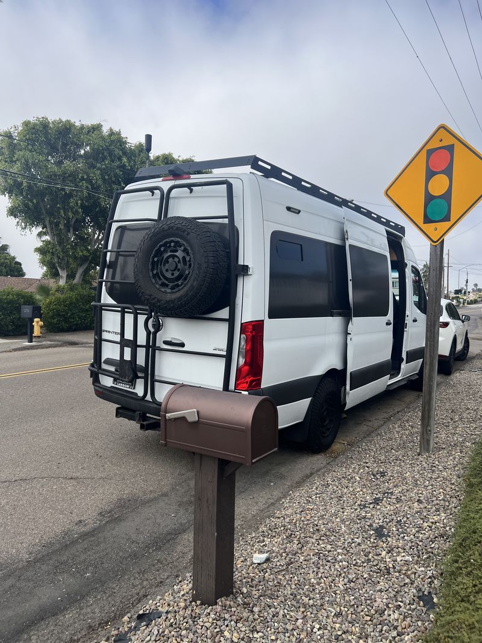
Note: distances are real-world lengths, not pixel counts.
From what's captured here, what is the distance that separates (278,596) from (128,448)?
3.00 meters

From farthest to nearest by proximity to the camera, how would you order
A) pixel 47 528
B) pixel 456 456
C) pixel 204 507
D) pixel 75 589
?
pixel 456 456 > pixel 47 528 > pixel 75 589 > pixel 204 507

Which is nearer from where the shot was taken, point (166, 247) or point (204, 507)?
point (204, 507)

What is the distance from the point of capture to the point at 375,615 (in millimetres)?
2303

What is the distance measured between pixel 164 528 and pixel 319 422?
2.01 metres

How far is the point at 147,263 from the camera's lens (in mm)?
3934

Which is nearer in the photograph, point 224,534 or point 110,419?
point 224,534

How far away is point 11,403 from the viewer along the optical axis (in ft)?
22.1

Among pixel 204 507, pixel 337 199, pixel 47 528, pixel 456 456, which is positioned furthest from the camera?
pixel 337 199

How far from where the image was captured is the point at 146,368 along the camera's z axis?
4293 millimetres

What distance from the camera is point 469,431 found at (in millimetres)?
5344

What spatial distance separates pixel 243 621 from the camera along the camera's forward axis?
7.30 ft

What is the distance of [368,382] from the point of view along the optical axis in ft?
19.3

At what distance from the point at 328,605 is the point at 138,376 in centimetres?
263

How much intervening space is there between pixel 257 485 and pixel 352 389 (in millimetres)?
1815

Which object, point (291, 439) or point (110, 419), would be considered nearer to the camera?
point (291, 439)

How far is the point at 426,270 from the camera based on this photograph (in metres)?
62.2

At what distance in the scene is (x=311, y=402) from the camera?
15.4 ft

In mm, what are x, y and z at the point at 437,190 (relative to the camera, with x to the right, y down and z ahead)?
(1923, -1282, 4535)

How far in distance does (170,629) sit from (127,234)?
11.5 ft

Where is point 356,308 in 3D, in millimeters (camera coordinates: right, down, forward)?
(1351, -154, 5387)

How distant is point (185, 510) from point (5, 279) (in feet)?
160

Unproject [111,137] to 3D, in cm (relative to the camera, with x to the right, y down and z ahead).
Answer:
(-588, -836, 2105)
